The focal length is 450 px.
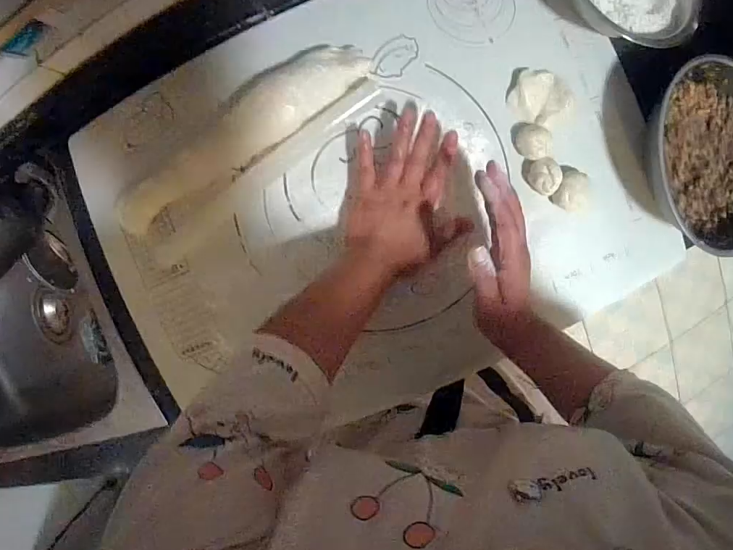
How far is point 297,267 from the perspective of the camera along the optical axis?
0.47 metres

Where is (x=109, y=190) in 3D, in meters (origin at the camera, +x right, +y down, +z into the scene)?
(-0.300, -0.090, 0.449)

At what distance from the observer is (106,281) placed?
0.48 metres

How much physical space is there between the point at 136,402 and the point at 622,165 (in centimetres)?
65.6

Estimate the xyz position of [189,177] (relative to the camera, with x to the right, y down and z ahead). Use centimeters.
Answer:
(-19.1, -10.0, 44.3)

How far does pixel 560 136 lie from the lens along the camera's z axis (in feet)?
1.41

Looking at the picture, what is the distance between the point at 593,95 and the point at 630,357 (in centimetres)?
120.6

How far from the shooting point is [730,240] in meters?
0.39

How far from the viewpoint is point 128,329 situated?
488 millimetres

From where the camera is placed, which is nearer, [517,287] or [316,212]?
[517,287]

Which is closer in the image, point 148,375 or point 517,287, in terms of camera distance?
point 517,287

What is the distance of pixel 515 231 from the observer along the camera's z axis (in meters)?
0.35

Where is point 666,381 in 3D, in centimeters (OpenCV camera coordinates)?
(106.0, 41.9, 129.8)

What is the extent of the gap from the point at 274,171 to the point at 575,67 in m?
0.35

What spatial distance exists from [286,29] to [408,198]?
22.7cm

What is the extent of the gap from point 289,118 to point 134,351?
0.34 meters

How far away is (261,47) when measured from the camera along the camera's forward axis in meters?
0.42

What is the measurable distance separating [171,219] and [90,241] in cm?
12.7

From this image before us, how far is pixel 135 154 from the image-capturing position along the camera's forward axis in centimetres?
44.0

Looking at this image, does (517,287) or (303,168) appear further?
(303,168)

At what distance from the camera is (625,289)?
0.46 metres

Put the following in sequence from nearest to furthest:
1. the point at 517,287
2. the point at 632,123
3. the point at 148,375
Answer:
the point at 517,287
the point at 632,123
the point at 148,375

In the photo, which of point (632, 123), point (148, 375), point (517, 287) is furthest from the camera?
point (148, 375)
